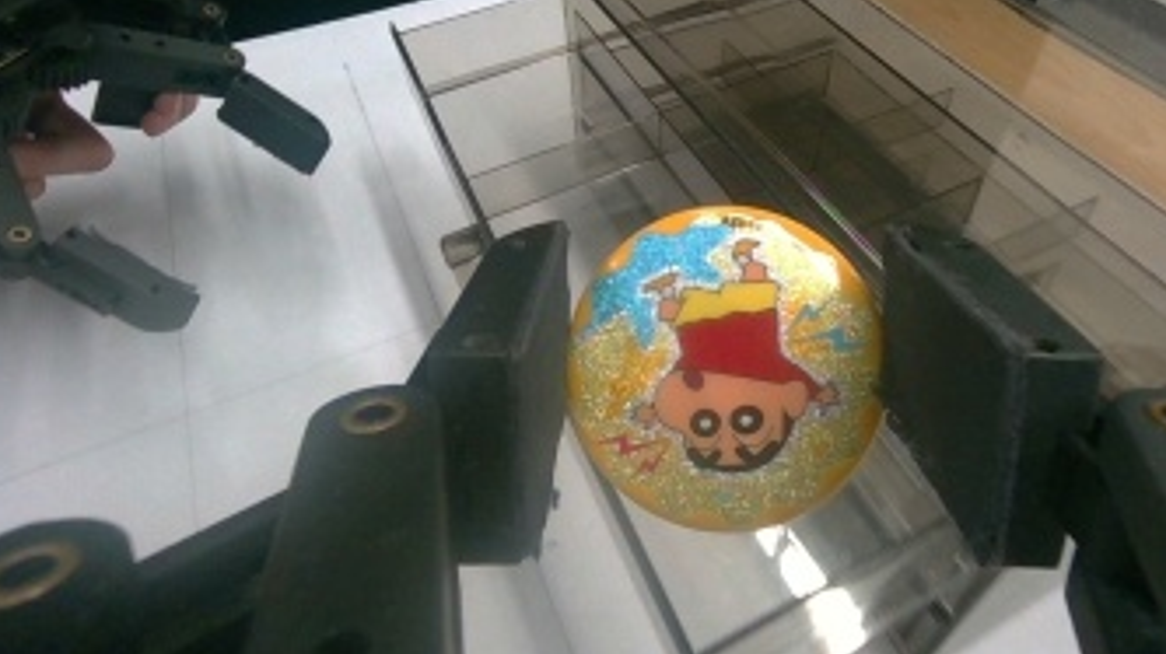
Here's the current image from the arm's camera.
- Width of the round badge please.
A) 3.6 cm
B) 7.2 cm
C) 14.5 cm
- A)
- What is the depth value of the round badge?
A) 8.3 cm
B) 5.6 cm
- A)
